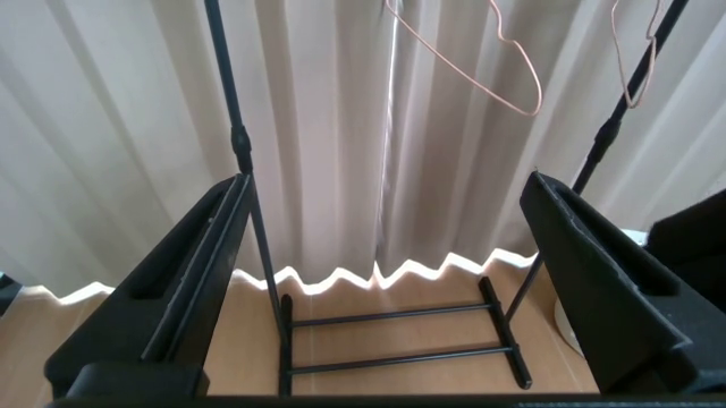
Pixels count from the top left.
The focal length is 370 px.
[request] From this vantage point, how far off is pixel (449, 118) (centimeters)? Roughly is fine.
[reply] 101
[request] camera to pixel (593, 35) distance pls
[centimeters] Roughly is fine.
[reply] 89
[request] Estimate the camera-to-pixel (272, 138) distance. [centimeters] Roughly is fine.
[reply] 99
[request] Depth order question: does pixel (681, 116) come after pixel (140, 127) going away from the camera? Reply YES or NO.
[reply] YES.
